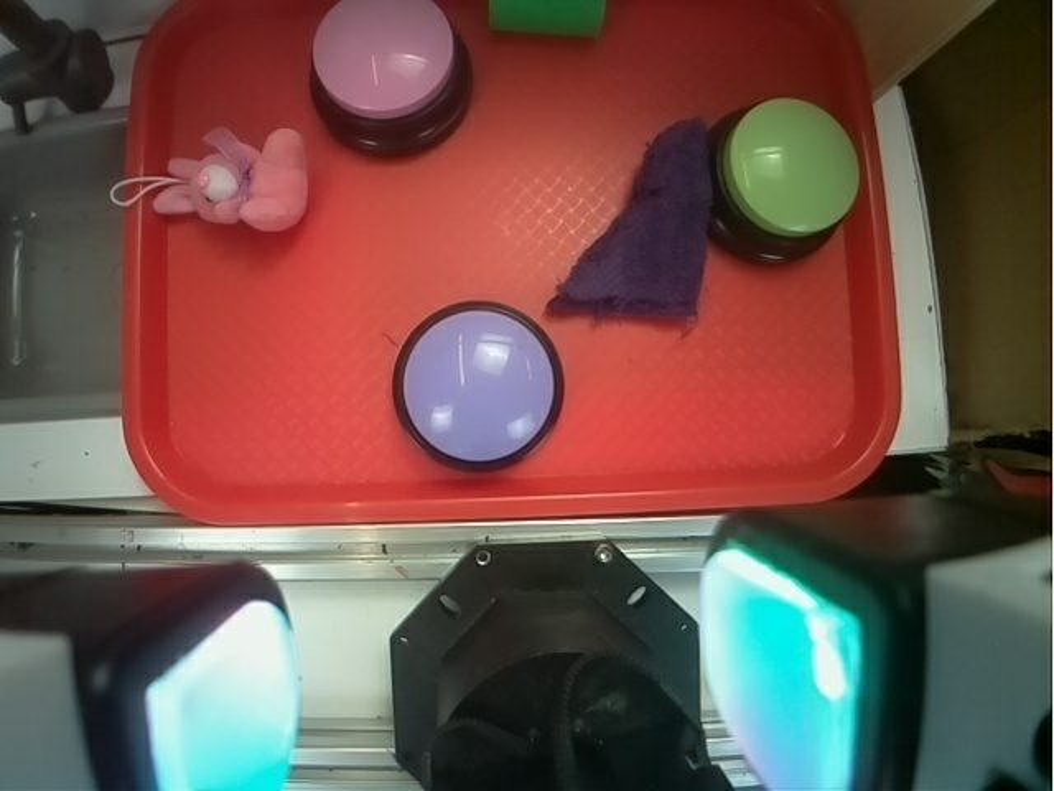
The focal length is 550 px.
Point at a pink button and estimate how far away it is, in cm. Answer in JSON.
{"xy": [387, 68], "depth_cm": 27.1}
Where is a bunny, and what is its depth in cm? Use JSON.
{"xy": [247, 180], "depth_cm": 27.7}
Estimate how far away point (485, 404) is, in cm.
26.5
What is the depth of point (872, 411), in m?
0.296
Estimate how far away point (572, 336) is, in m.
0.298
